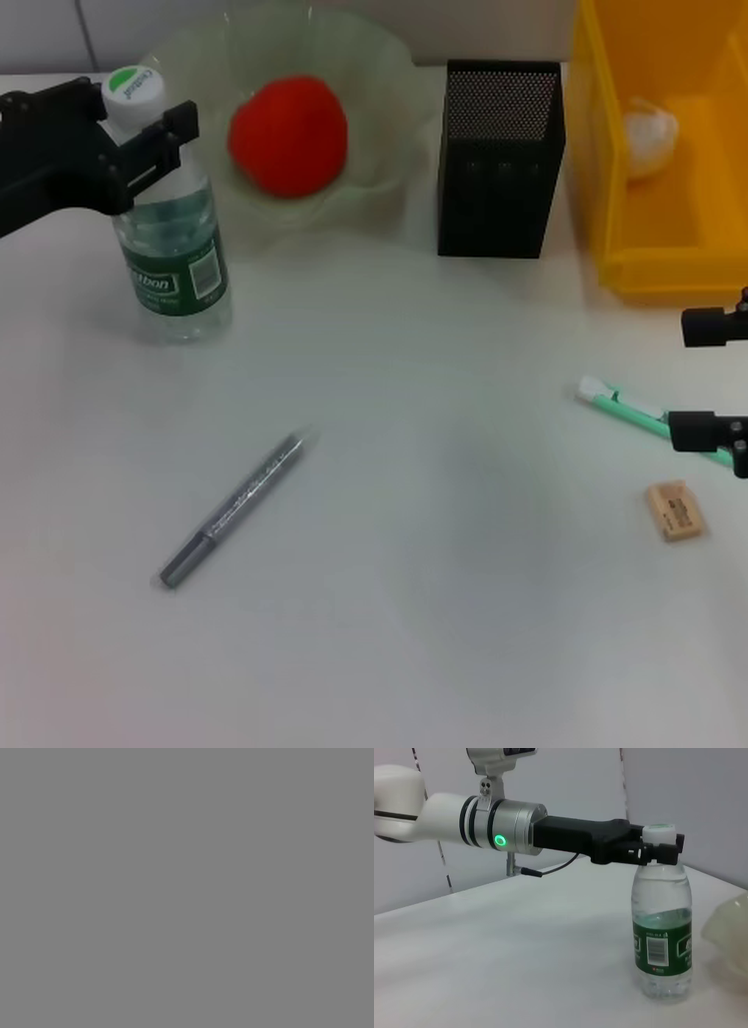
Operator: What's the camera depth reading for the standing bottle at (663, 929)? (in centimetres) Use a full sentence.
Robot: From the lens, the standing bottle at (663, 929) is about 45.1cm away.
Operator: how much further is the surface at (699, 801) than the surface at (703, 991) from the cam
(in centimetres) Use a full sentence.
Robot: The extra depth of the surface at (699, 801) over the surface at (703, 991) is 26.9cm.
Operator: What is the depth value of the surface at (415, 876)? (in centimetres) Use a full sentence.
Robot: The surface at (415, 876) appears at a camera distance of 88.0cm.
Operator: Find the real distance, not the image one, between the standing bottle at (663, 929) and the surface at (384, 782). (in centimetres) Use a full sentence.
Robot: The 3D distance between the standing bottle at (663, 929) and the surface at (384, 782) comes to 33.1cm.
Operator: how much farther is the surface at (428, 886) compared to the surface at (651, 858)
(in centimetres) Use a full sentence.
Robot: Relative to the camera, the surface at (428, 886) is deeper than the surface at (651, 858) by 45.4cm.
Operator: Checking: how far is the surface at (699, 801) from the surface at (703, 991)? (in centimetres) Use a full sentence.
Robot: Measured point to point, the surface at (699, 801) and the surface at (703, 991) are 38.0cm apart.
